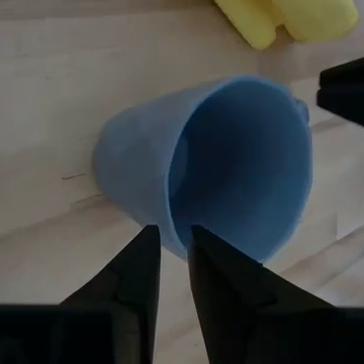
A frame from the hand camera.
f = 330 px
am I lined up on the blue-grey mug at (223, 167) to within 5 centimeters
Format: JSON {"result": true}
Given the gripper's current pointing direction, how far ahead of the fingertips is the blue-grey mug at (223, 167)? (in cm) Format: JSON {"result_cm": 9.7}
